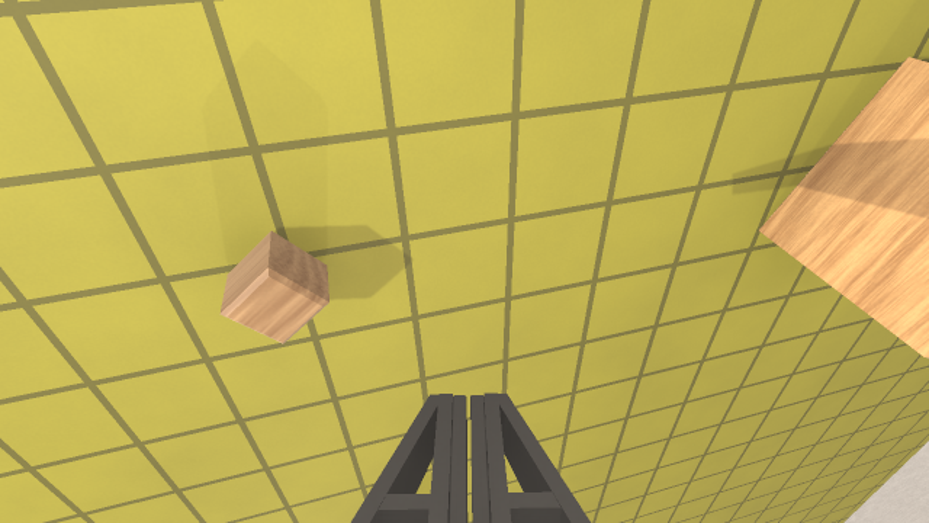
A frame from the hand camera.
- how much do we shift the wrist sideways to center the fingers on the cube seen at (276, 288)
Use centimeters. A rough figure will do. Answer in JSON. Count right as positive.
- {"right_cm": -5}
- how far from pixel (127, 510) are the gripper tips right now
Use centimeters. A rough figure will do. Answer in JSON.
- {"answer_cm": 20}
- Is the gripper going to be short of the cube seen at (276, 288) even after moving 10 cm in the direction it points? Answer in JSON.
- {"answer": false}
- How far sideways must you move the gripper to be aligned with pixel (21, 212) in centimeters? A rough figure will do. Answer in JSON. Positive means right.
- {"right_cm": -11}
